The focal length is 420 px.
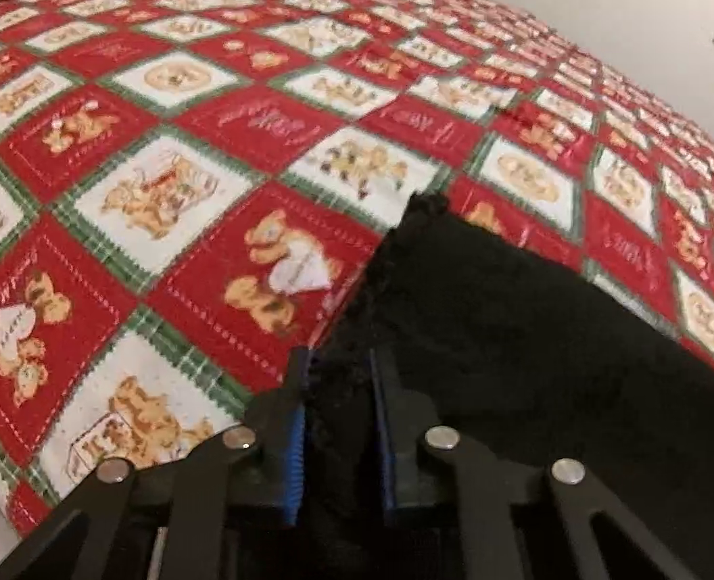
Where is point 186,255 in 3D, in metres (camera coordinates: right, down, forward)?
(-0.076, -0.015, 0.173)

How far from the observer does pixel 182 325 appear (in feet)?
0.508

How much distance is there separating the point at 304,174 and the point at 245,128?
58mm

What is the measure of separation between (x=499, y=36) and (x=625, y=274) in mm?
683

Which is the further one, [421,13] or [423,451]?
[421,13]

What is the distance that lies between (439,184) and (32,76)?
34.5 centimetres

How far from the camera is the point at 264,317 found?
6.42 inches

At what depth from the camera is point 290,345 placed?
157 millimetres

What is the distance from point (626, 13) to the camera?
1410 mm

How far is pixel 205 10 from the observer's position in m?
0.396

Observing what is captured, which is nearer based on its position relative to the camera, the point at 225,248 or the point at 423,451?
the point at 423,451

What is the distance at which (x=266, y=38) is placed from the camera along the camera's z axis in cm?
36.1

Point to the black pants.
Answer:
(522,334)

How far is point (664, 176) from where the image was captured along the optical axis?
0.416 metres

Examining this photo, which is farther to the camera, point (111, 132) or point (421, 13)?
point (421, 13)

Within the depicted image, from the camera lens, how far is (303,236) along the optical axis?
0.627ft

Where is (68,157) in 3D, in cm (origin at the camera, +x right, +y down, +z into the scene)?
(-17.0, -7.5, 19.2)

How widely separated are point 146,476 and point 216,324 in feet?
0.312
